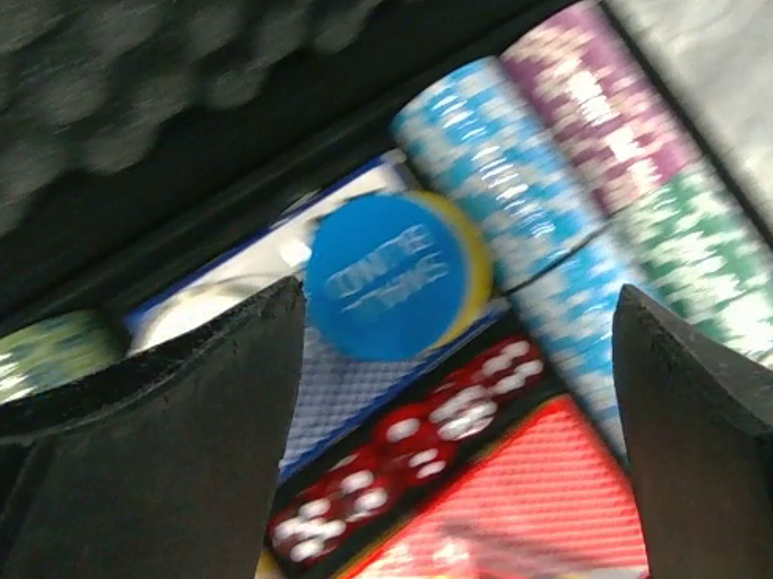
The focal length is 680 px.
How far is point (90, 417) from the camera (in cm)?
7.4
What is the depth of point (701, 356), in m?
0.101
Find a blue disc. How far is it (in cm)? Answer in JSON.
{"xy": [388, 277], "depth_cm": 20.2}
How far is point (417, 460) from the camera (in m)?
0.207
